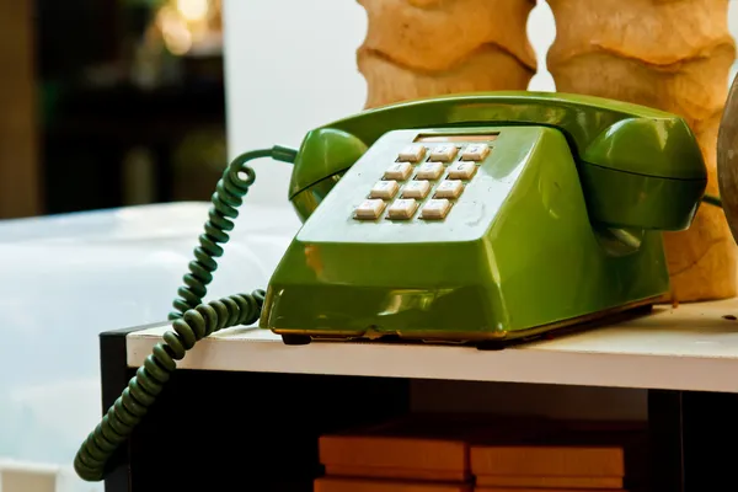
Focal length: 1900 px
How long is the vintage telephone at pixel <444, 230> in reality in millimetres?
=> 343 millimetres.
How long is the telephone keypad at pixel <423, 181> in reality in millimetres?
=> 77 millimetres.
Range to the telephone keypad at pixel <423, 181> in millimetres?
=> 955 millimetres.
